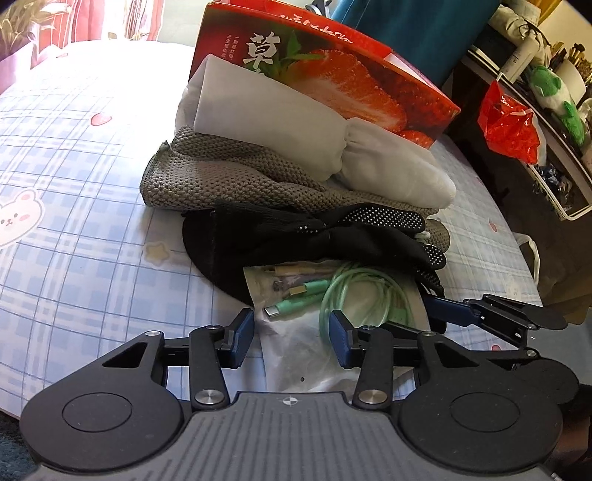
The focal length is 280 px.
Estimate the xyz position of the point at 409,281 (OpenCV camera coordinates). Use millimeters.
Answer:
(95, 26, 209)

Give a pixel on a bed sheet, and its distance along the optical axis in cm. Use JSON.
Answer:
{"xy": [74, 155], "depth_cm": 17.8}

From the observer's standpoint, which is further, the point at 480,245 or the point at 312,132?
the point at 480,245

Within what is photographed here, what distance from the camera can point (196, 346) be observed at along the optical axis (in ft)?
0.281

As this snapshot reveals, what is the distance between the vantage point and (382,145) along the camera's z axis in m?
0.242

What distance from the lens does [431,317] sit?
0.686 ft

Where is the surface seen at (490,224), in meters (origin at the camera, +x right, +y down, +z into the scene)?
(0.370, -0.048, 0.417)

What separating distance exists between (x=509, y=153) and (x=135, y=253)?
59.6 centimetres

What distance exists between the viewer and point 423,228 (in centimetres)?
22.4

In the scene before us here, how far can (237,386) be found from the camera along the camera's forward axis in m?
0.144

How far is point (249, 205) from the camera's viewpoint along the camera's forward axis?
0.521 ft

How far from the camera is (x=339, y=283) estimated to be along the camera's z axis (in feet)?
0.603

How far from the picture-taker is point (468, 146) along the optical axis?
0.797 metres

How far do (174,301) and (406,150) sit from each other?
245 millimetres

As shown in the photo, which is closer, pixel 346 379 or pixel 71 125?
pixel 346 379

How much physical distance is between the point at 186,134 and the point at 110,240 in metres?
0.104

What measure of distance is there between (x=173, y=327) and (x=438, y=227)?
0.259 meters

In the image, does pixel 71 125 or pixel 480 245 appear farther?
pixel 480 245
